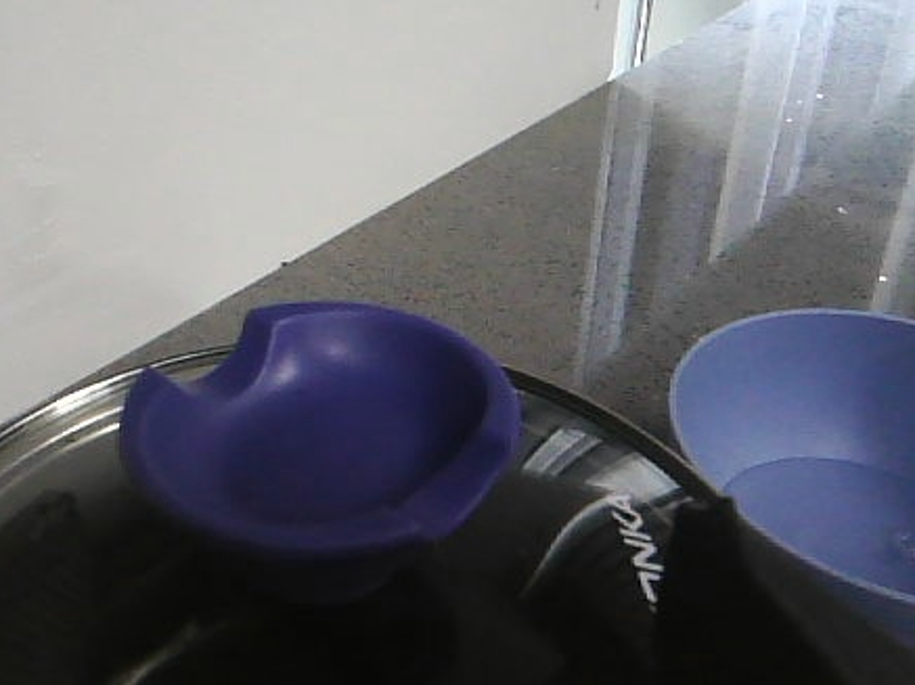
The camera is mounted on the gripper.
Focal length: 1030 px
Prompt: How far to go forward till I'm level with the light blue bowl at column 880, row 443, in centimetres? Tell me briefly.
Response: Estimated 25.9 centimetres.

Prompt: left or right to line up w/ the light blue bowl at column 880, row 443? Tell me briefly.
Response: Right!

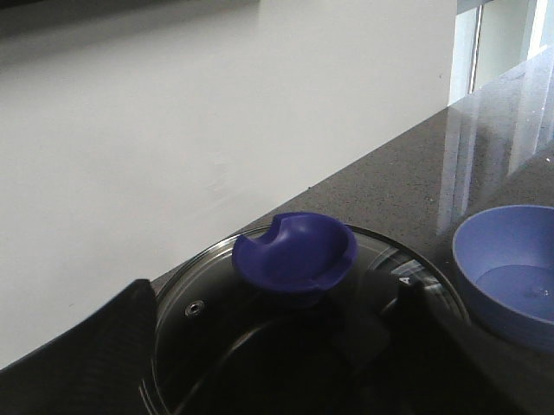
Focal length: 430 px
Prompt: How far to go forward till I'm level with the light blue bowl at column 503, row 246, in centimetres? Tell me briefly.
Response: Estimated 26.7 centimetres.

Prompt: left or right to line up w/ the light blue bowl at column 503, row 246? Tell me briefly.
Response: Right!

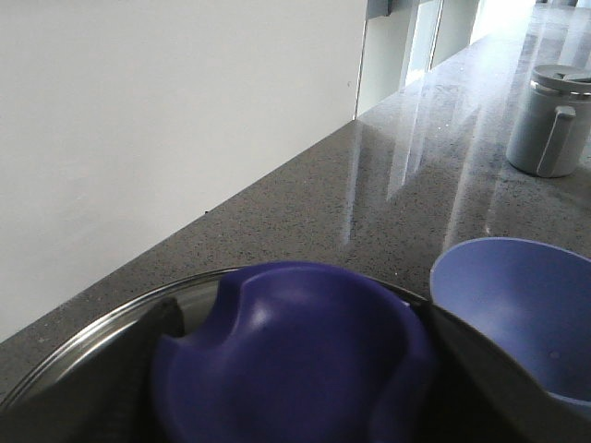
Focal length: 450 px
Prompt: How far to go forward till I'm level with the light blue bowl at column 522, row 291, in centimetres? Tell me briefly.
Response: Estimated 22.2 centimetres.

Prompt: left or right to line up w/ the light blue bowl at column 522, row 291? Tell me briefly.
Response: Right!

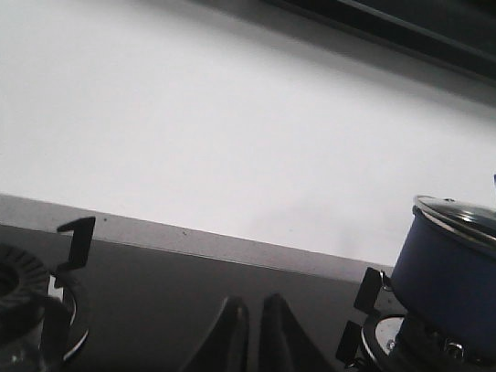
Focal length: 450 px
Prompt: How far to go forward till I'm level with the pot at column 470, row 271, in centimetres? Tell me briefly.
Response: Estimated 20.6 centimetres.

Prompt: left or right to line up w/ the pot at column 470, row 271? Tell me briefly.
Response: Right!

